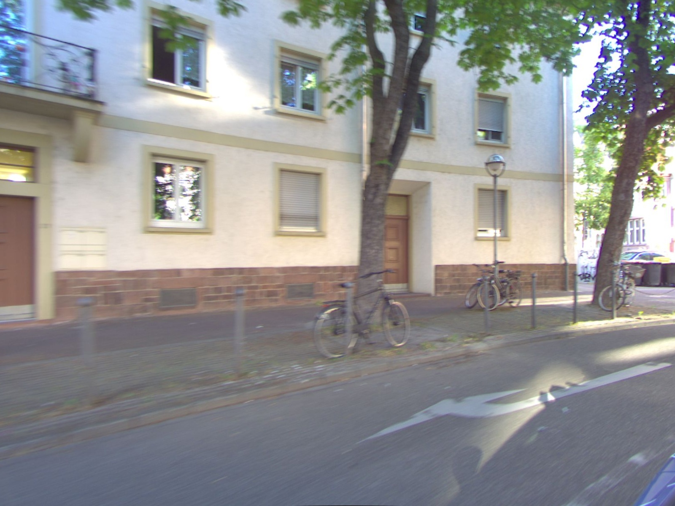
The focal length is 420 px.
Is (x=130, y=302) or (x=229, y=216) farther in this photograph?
(x=229, y=216)

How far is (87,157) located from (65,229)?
55.9 inches

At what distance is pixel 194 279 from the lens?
31.0 ft

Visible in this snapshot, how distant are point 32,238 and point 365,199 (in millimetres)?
6311

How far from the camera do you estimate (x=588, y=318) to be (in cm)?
873

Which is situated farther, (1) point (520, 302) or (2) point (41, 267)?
(1) point (520, 302)

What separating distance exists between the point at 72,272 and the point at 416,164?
913 centimetres

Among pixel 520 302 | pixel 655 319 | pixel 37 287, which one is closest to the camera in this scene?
pixel 37 287

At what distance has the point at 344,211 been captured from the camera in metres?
11.5

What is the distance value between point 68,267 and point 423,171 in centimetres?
937

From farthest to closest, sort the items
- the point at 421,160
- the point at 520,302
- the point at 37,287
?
the point at 421,160 > the point at 520,302 > the point at 37,287

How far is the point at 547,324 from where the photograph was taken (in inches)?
321

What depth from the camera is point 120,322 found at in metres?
8.16

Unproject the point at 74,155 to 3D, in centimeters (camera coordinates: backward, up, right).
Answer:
(-799, 177, -494)

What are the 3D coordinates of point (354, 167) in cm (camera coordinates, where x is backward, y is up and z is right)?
(-1163, 229, 48)

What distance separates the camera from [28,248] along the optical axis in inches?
315

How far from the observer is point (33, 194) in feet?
25.8

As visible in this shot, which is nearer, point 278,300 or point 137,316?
point 137,316

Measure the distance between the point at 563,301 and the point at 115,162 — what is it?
11687 millimetres

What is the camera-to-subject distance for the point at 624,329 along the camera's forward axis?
7.75 meters

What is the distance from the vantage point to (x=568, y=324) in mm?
8047

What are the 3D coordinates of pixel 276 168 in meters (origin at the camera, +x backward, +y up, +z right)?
(-10.56, 2.04, -1.51)

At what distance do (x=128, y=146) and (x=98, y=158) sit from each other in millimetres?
640
